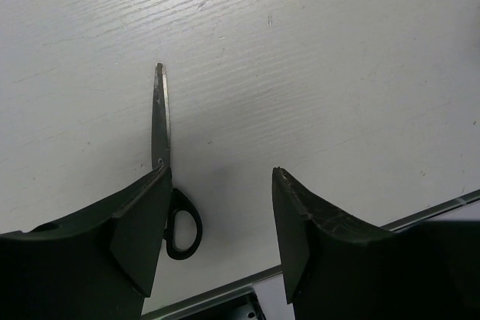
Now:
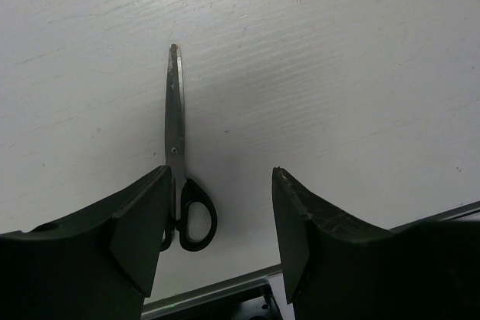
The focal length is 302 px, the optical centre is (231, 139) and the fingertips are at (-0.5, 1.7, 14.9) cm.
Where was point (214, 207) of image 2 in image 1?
[199, 216]
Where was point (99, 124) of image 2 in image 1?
[89, 138]
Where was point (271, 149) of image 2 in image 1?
[251, 158]
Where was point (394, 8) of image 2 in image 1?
[353, 29]
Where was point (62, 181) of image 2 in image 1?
[52, 194]
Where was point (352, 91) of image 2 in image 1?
[322, 103]
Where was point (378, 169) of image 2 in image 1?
[350, 175]
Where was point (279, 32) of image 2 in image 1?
[254, 52]
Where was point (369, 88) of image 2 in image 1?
[337, 100]
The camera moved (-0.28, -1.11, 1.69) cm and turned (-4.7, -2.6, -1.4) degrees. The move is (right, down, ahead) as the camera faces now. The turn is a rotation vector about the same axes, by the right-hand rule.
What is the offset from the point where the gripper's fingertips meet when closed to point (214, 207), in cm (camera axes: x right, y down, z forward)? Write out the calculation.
Same point in image 1: (199, 216)
Lens distortion: small
Without the rotation = (199, 216) rotated by (4.7, 2.6, 1.4) degrees = (212, 189)
Parallax in y = 189 - 207 = -18 px
Pixels from centre = 189 - 139 = 50 px
Depth = (focal length * move down - pixels from centre * move ahead) / parallax = (302 * (-1.11) - 50 * 1.69) / (-18) = (-335.22 - 84.5) / (-18) = -419.72 / (-18) = 23.3 cm
Right of the camera = (x - centre x) * depth / focal length = (214 - 231) * 23.3 / 302 = -1.3 cm
Down from the camera = (y - centre y) * depth / focal length = (207 - 139) * 23.3 / 302 = 5.2 cm
Offset = (right, down, depth) - fingertips = (-1.3, 5.2, 23.3) - (-0.5, 1.7, 14.9) = (-0.8, 3.5, 8.4) cm
Between the fingers? no
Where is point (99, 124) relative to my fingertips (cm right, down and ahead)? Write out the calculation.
Same point in image 1: (89, 138)
Lens distortion: small
Without the rotation = (89, 138) rotated by (4.7, 2.6, 1.4) degrees = (105, 110)
Parallax in y = 110 - 124 = -14 px
Pixels from centre = 110 - 139 = -29 px
Depth = (focal length * move down - pixels from centre * move ahead) / parallax = (302 * (-1.11) - (-29) * 1.69) / (-14) = (-335.22 - (-49.01)) / (-14) = -286.21 / (-14) = 20.4 cm
Right of the camera = (x - centre x) * depth / focal length = (99 - 231) * 20.4 / 302 = -8.9 cm
Down from the camera = (y - centre y) * depth / focal length = (124 - 139) * 20.4 / 302 = -1.0 cm
Offset = (right, down, depth) - fingertips = (-8.9, -1.0, 20.4) - (-0.5, 1.7, 14.9) = (-8.4, -2.7, 5.5) cm
Between the fingers? no
